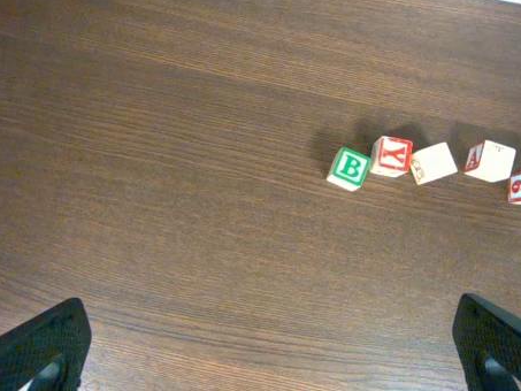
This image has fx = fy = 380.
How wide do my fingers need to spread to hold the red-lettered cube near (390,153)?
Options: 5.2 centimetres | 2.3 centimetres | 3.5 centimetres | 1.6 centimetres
3.5 centimetres

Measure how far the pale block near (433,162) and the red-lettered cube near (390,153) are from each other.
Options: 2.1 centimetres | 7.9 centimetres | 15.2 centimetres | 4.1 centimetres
4.1 centimetres

